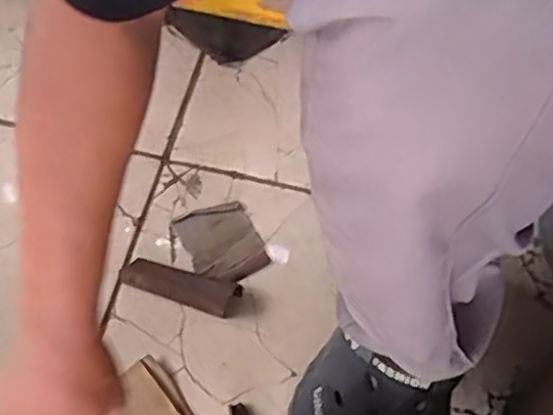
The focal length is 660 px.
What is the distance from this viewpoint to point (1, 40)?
0.777m

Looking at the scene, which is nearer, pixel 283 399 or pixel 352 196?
pixel 352 196

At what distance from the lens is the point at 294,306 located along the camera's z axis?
637 millimetres

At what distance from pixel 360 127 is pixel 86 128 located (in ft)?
0.587

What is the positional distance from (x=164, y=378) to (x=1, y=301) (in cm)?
17.8

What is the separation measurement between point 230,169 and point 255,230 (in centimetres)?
7.7

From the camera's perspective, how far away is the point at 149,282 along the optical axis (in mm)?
631

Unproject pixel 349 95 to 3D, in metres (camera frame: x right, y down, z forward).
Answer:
(0.025, -0.040, 0.240)

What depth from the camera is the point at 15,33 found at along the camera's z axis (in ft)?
2.563

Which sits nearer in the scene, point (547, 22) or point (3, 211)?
point (547, 22)

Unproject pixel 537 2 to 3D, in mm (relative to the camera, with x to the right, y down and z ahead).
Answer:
(68, -54, 183)

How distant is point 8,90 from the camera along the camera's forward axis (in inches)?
29.28

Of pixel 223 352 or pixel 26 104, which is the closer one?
pixel 26 104

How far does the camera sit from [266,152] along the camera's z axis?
713 millimetres

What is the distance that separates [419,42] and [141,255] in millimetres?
496

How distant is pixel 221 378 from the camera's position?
60.2 centimetres

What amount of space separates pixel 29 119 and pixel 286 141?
0.393m

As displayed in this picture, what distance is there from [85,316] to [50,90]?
145mm

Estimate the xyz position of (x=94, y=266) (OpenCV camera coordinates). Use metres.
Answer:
(-0.112, 0.036, 0.399)

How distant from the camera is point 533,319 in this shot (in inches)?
25.32

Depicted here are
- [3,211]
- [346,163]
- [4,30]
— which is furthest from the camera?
[4,30]

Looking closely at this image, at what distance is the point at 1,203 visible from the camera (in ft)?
2.219

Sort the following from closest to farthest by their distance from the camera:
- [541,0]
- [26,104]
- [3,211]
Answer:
[541,0] → [26,104] → [3,211]
